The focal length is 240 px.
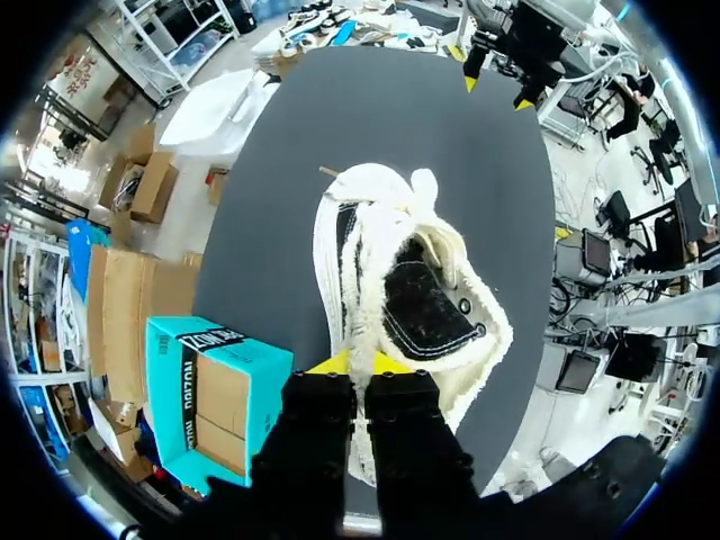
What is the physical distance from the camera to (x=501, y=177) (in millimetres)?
389

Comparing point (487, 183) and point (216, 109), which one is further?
point (216, 109)

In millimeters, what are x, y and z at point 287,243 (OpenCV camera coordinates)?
(-131, -37, 401)

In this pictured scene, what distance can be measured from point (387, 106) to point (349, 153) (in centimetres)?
15.4

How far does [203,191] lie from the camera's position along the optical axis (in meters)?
1.293

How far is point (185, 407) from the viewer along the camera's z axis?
31.4cm

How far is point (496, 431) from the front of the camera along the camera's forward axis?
1.040ft

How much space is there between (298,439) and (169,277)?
2.585 feet

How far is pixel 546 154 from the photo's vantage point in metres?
0.390

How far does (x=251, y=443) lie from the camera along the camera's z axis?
0.220m

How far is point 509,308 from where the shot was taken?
1.160 feet

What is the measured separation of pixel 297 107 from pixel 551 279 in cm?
65.8

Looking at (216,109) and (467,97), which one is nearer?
(467,97)

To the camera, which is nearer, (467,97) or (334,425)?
(334,425)

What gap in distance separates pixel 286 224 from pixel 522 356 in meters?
0.494

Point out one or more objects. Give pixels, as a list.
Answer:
- shoe [405, 282]

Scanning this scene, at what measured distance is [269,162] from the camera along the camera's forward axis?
0.431m

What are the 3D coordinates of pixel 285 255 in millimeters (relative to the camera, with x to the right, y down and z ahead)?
(-134, -15, 398)
